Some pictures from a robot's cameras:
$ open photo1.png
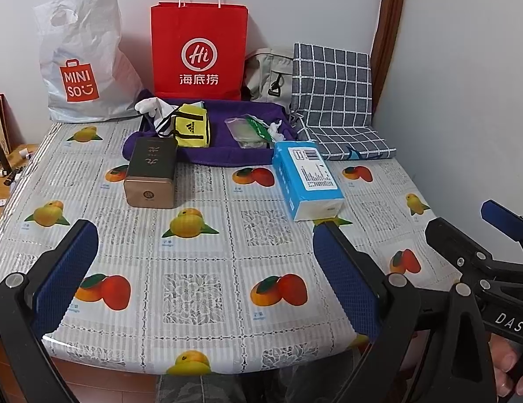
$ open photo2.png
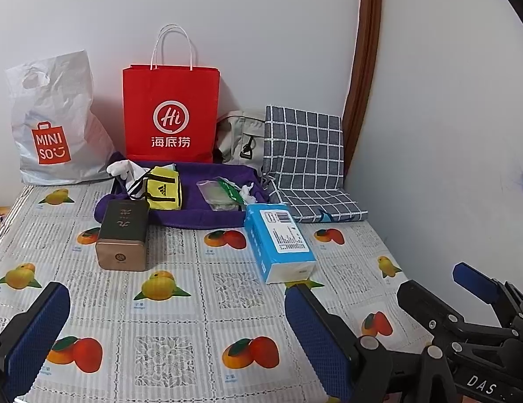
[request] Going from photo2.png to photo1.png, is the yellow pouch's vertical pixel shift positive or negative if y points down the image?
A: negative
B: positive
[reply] A
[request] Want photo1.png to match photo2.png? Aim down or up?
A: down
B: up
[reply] B
